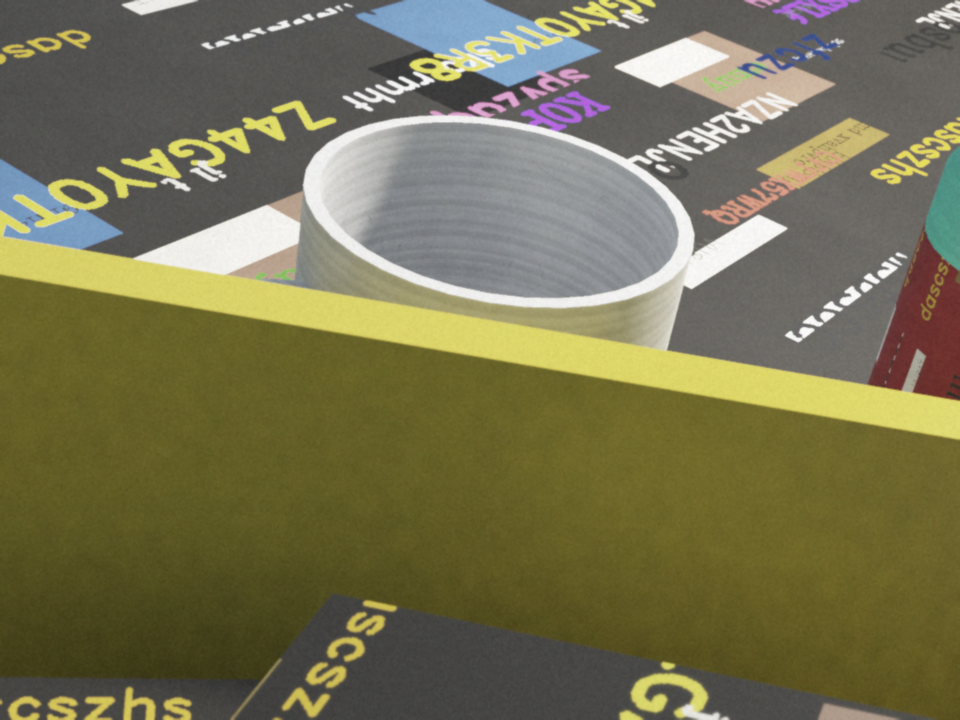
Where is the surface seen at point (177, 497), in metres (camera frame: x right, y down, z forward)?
(-0.049, 0.022, 0.244)

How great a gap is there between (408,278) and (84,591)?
0.257 ft

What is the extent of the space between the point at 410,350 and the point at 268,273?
24.9 centimetres

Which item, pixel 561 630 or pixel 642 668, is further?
pixel 561 630

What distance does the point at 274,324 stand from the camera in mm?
225

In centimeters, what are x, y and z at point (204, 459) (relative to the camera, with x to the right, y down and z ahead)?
(-4.4, 1.6, 24.0)

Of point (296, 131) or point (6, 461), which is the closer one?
point (6, 461)

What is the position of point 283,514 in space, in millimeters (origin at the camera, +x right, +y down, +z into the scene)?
(-32, 25, 245)

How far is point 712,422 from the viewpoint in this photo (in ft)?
0.748

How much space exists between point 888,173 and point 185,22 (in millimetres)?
292

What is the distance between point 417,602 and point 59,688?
0.204 feet

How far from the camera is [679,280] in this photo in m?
0.293

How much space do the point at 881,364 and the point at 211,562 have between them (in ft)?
0.605

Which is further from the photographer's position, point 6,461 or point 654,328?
point 654,328

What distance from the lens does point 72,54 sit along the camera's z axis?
1.900 ft

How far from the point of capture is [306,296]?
9.12 inches

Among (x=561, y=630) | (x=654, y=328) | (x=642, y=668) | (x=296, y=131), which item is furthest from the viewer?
(x=296, y=131)

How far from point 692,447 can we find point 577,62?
0.442 metres

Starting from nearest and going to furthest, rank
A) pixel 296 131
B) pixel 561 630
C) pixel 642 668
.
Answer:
pixel 642 668, pixel 561 630, pixel 296 131

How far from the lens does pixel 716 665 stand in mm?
254

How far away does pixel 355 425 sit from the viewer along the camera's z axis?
0.234m

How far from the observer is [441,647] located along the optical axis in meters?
0.202

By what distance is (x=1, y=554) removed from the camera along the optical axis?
254mm
